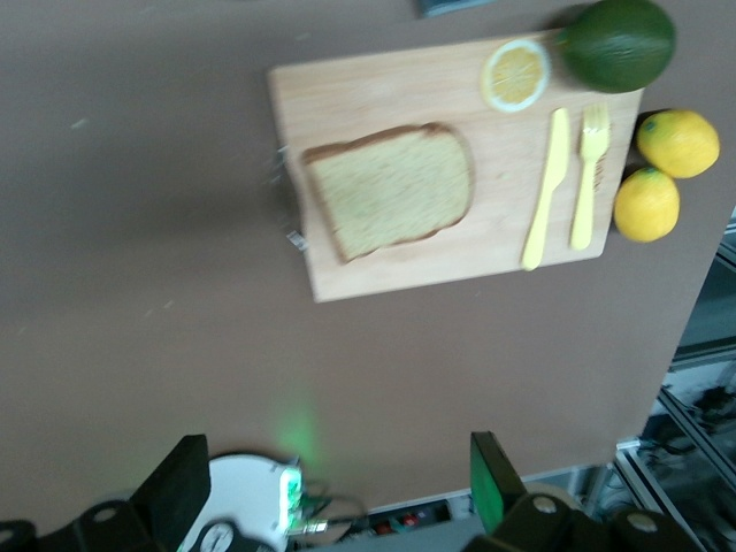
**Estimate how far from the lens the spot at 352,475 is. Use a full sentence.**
The spot at 352,475 lies at roughly 27.8 inches from the camera.

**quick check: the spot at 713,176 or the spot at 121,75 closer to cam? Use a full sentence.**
In the comparison between the spot at 713,176 and the spot at 121,75, the closer to the camera is the spot at 121,75.

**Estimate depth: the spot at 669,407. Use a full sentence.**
The spot at 669,407 has a depth from the camera of 38.3 inches.

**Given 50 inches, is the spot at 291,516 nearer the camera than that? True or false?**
True.

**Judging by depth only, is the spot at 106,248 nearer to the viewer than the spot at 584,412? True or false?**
True.

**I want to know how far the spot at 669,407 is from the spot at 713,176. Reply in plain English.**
Straight-line distance, the spot at 669,407 to the spot at 713,176: 27.5 inches.

